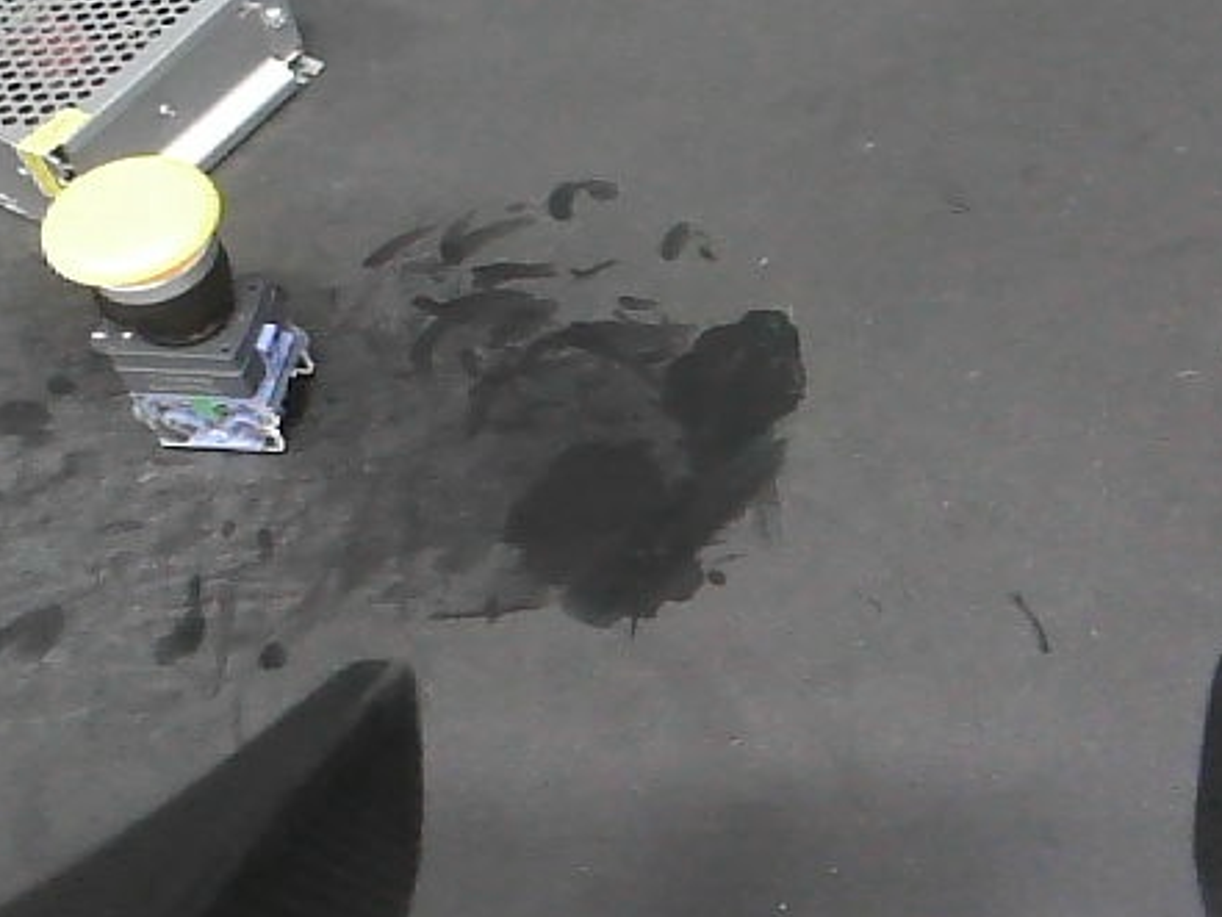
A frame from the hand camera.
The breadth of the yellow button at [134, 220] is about 0.038 m.
